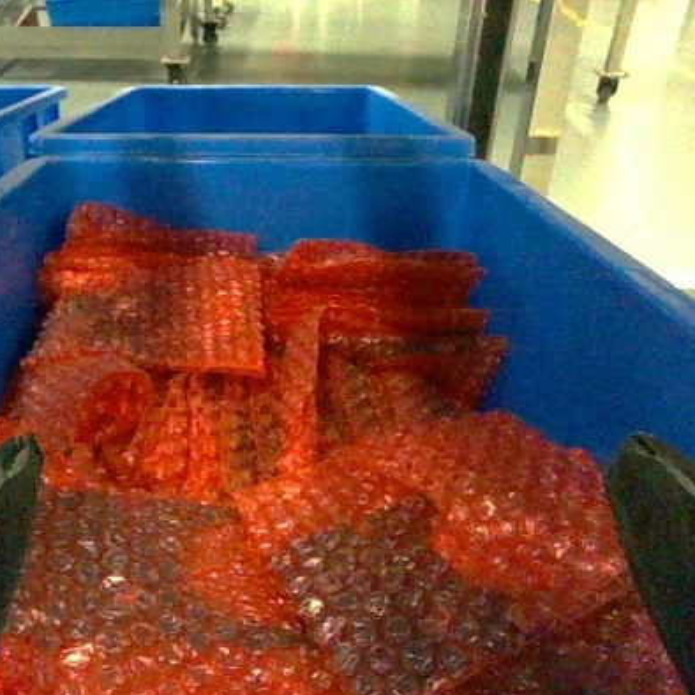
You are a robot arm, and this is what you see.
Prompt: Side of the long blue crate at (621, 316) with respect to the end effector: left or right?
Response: right

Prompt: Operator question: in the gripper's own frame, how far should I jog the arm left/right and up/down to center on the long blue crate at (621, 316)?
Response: right: 15 cm / down: 9 cm

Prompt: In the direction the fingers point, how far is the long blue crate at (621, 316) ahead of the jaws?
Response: approx. 19 cm

